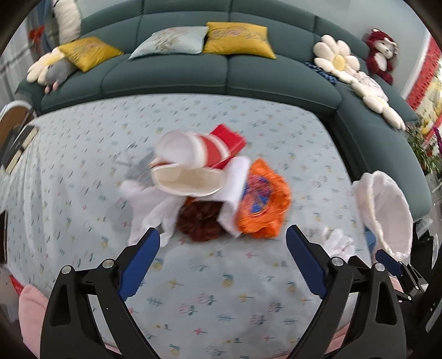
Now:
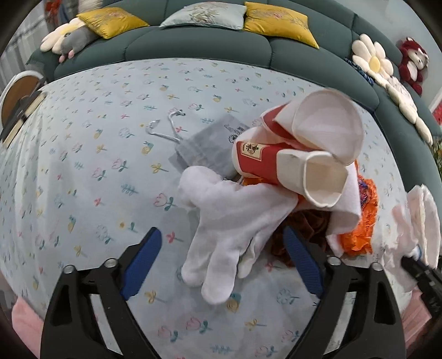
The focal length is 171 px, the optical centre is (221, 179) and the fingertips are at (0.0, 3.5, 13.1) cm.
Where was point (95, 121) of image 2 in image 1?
[80, 154]
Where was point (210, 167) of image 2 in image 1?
[147, 180]
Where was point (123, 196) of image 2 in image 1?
[99, 202]
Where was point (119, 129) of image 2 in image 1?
[96, 160]
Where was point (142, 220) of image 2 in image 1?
[109, 215]
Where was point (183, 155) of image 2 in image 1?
[131, 174]
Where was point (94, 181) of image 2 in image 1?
[82, 195]
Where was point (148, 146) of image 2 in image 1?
[113, 170]
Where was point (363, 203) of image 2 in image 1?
[269, 195]
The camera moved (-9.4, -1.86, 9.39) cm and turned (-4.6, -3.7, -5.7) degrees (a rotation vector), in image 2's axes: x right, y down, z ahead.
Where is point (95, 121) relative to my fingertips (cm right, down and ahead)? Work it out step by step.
In image 1: (80, 154)
Lens distortion: too large to triangulate
Estimated depth ≈ 20.9 cm
Right of the camera ≈ -20.4 cm
Down from the camera ≈ -9.4 cm
Offset = (right, down, depth) − fingertips = (-20.4, -9.4, 20.9) − (0.0, 3.5, 13.1) = (-20.4, -12.9, 7.8) cm
Would the fingertips close on that exact spot? no
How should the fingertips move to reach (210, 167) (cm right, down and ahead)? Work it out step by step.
In image 1: (147, 180)
Lens distortion: too large to triangulate
Estimated depth ≈ 18.5 cm
Right of the camera = (x − centre x) × depth / focal length = (210 − 221) × 18.5 / 171 = -1.2 cm
Down from the camera = (y − centre y) × depth / focal length = (167 − 179) × 18.5 / 171 = -1.3 cm
Offset = (right, down, depth) − fingertips = (-1.2, -1.3, 18.5) − (0.0, 3.5, 13.1) = (-1.2, -4.8, 5.4) cm
Would the fingertips close on that exact spot? no
